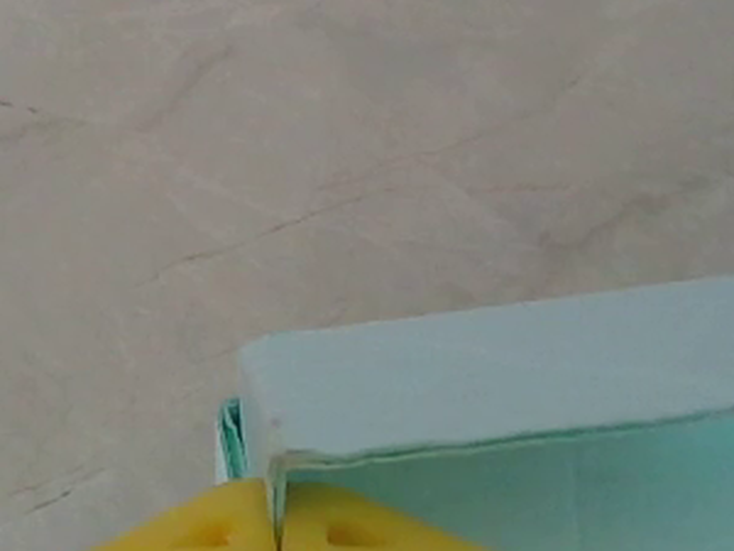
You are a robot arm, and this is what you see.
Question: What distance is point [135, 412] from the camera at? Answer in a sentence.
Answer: The depth is 8.5 inches.

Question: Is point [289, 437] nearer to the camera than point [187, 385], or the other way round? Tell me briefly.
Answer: Going with point [289, 437].

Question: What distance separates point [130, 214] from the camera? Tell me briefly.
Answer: Depth: 9.5 inches.

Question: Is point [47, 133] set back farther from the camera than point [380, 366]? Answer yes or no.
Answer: Yes.

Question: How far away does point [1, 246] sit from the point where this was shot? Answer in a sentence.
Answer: I'd say 9.2 inches.

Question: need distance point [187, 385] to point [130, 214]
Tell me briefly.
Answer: Close to 2.0 inches.

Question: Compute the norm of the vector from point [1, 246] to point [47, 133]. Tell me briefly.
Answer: approx 1.5 inches

